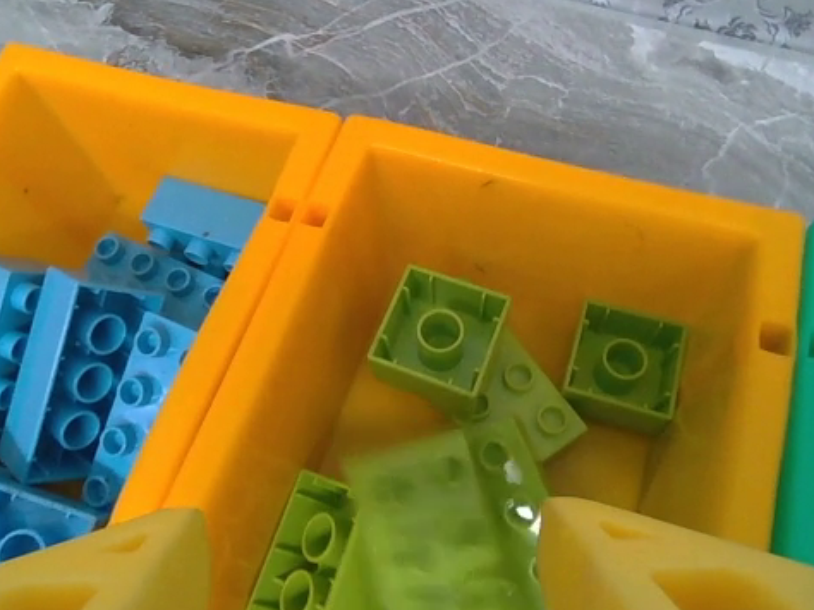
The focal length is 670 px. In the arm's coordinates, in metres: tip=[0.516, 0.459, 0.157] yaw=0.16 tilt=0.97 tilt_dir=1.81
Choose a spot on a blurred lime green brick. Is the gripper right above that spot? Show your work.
Blurred lime green brick: at (457, 555)
Spot straight below the gripper: (417, 597)
Error right in the image ≈ 0.012 m
Error up in the image ≈ 0.010 m
Image right, in the arm's axes = (cos(yaw), sin(yaw)) = (cos(0.16), sin(0.16)) = (0.987, 0.159)
Image up, in the arm's axes = (-sin(yaw), cos(yaw)) = (-0.159, 0.987)
Move = error right * image right + error up * image up = 0.012 * (0.987, 0.159) + 0.010 * (-0.159, 0.987) = (0.010, 0.012) m
Target = tip + move = (0.516, 0.459) + (0.010, 0.012) = (0.526, 0.471) m
Distance to move = sqrt(0.010^2 + 0.012^2) = 0.016 m
Lined up (within 0.02 m)? 0.016 < 0.02, so yes
